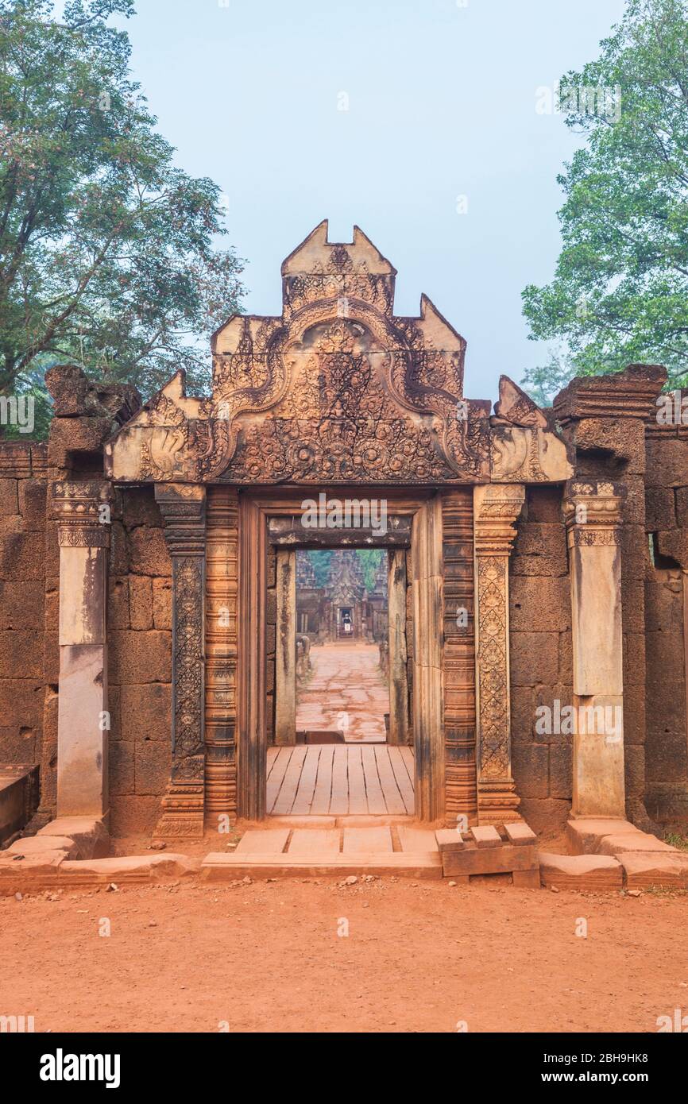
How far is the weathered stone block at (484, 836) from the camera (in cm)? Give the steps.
Opposite edges: (471, 837), (501, 837)
True size ~ 18.6 cm
Size in pixels = 501 - 471 = 30 px
Focal length ~ 870 px
Distance = focal length * true size / size in pixels = 870 * 18.6 / 30 = 539.4 cm
